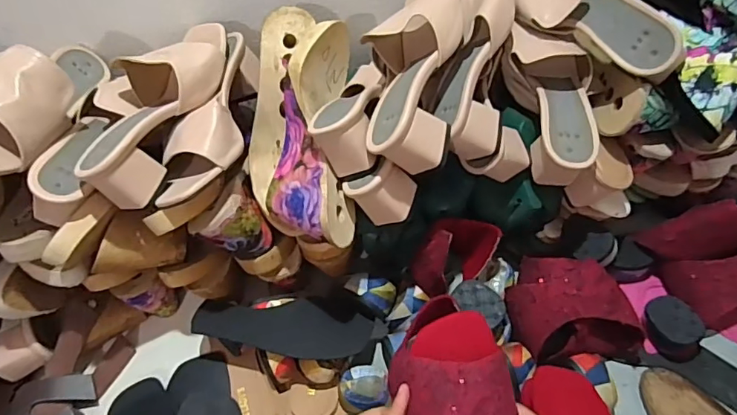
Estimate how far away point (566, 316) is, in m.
0.55
